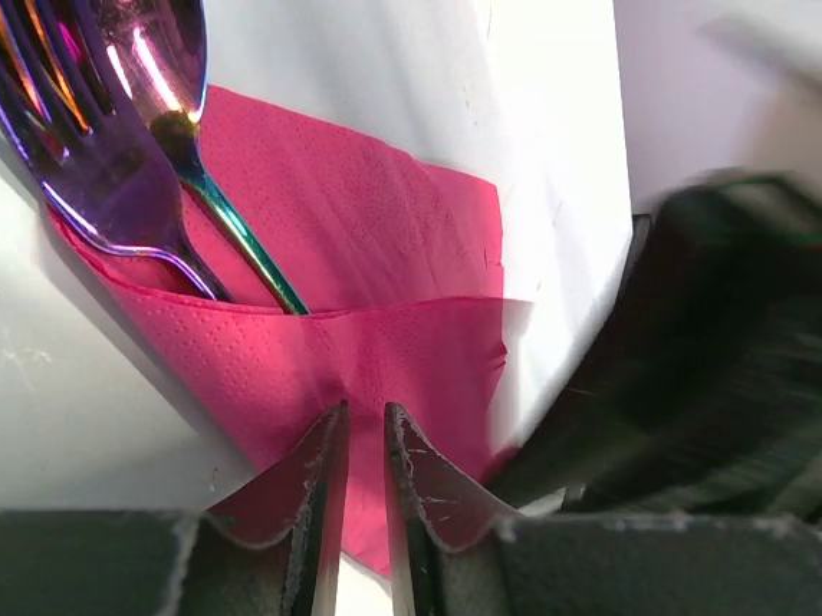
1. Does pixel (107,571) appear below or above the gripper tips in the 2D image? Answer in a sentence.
In the 2D image, pixel (107,571) is below the gripper tips.
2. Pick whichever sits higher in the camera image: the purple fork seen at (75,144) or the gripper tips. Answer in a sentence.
The purple fork seen at (75,144) is higher in the camera image.
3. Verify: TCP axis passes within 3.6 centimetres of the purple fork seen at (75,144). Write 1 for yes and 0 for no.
0
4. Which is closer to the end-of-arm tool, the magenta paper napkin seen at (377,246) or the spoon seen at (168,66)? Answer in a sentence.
Pretty sure it's the magenta paper napkin.
